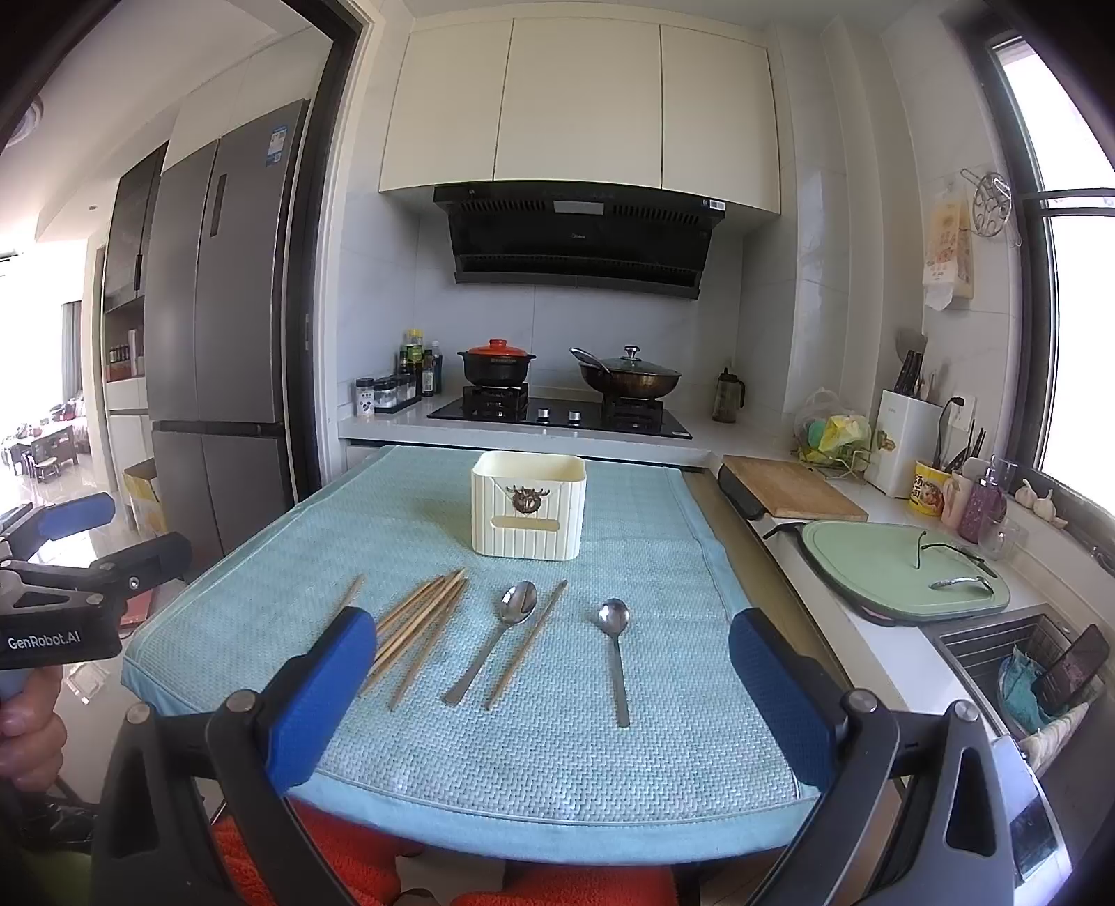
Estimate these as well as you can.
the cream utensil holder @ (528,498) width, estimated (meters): 0.154
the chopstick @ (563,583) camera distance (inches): 21.7
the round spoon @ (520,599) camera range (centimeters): 49.2
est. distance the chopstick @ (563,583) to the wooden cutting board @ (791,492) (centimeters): 47.7
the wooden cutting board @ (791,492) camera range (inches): 28.0
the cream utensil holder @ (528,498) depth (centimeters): 58.0
